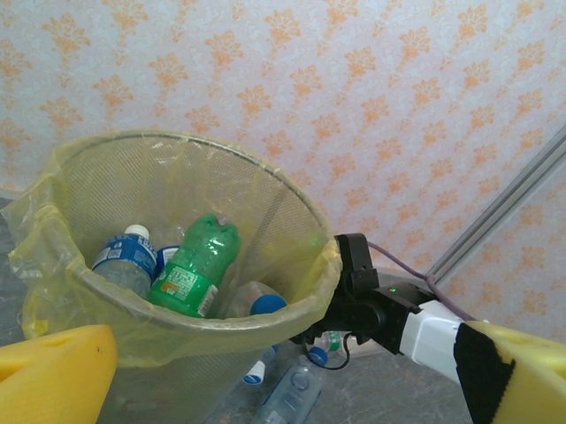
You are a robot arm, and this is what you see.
The distance from the camera to the spot at pixel (549, 398) is 2.4 inches.
The distance from the camera to the spot at pixel (36, 32) is 19.0 inches.
The distance from the camera to the bin near (177, 140) is 15.7 inches.
The distance from the camera to the spot at pixel (456, 94) is 25.1 inches.
The distance from the camera to the spot at pixel (77, 337) is 3.2 inches.
